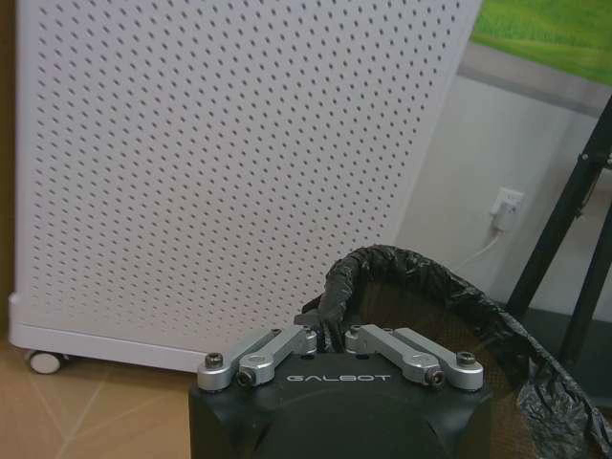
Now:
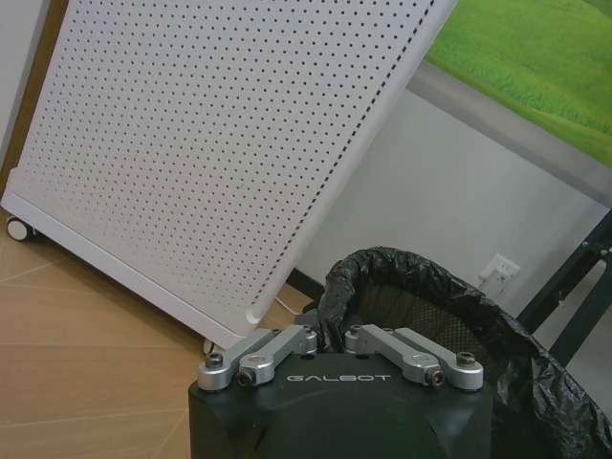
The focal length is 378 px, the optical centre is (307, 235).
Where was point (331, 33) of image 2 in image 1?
[382, 32]
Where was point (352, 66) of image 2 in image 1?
[412, 63]
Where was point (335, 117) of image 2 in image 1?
[404, 124]
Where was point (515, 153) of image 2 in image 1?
[499, 87]
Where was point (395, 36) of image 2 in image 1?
[453, 18]
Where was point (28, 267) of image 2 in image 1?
[84, 401]
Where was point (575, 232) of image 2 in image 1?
[563, 146]
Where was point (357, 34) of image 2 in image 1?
[411, 26]
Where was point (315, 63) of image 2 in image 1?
[370, 70]
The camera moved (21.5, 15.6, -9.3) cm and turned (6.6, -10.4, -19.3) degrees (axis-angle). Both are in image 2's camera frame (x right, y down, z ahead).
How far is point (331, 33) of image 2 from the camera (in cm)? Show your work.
Same point in image 1: (382, 32)
Lens distortion: small
Without the rotation = (382, 32) rotated by (-6.6, 10.4, 19.3) degrees = (508, 120)
Shift in x = 508 - 331 = 177 px
Pixels from centre = 508 - 307 = 201 px
Depth = (focal length * move right - pixels from centre * move ahead) / shift = (378 * 21.5 - 201 * (-9.3)) / 177 = (8127 - (-1869.3)) / 177 = 9996.3 / 177 = 56.5 cm
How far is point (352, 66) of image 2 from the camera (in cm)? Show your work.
Same point in image 1: (412, 63)
Lens distortion: small
Without the rotation = (412, 63) rotated by (-6.6, 10.4, 19.3) degrees = (531, 158)
Shift in x = 531 - 352 = 179 px
Pixels from centre = 531 - 307 = 224 px
Depth = (focal length * move right - pixels from centre * move ahead) / shift = (378 * 21.5 - 224 * (-9.3)) / 179 = (8127 - (-2083.2)) / 179 = 10210.2 / 179 = 57.0 cm
